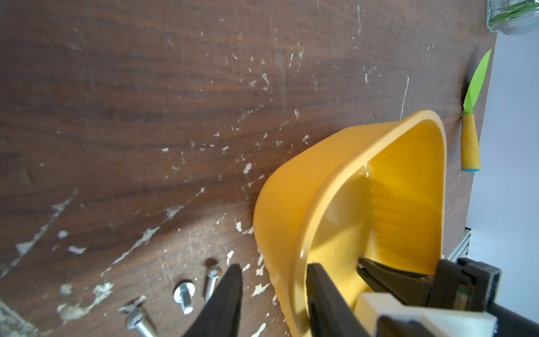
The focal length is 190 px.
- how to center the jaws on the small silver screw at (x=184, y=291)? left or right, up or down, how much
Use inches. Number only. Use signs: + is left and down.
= (2.1, 1.1)
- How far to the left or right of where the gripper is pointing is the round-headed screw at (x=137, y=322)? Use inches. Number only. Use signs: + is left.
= 2.8
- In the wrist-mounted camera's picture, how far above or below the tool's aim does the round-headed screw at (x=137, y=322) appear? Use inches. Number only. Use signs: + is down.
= 1.0
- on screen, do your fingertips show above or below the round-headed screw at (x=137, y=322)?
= above
